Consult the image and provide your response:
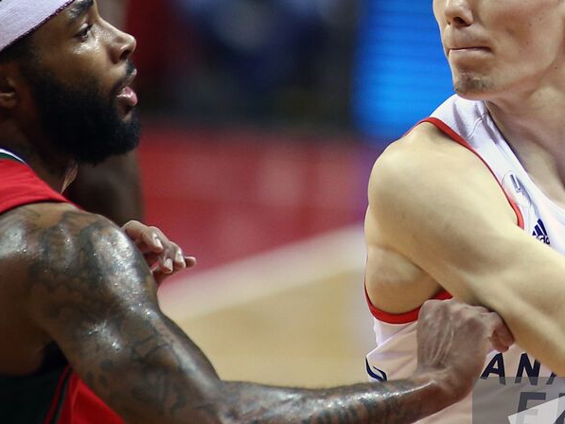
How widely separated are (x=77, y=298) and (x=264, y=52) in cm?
1947

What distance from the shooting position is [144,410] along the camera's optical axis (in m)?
5.30

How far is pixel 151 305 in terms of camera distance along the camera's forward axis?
545 cm

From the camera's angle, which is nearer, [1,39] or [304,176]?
[1,39]

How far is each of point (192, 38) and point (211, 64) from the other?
14.4 inches

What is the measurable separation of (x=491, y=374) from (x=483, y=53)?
0.63 meters

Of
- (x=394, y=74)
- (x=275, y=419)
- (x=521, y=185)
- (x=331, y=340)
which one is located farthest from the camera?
(x=394, y=74)

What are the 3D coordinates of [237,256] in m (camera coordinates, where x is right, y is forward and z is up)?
(-0.26, 19.18, -0.26)

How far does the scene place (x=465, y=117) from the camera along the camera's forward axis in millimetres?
6632

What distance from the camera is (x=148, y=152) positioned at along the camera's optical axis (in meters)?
24.8

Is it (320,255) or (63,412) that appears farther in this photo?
(320,255)

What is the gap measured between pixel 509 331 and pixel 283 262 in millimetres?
12837

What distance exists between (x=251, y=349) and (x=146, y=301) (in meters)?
10.6

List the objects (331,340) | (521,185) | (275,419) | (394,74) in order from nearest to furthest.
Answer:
(275,419)
(521,185)
(331,340)
(394,74)

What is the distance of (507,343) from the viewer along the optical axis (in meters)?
5.96

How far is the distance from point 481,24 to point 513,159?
299 millimetres

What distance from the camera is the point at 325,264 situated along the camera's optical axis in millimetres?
18393

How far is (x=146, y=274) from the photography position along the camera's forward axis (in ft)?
18.2

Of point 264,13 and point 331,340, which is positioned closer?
point 331,340

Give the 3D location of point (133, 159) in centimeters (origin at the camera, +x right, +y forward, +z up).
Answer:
(-36, 819, 13)

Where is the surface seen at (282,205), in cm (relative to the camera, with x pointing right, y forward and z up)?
(0, 2198, 4)

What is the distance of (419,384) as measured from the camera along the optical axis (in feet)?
18.9

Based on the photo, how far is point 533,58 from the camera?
6460mm
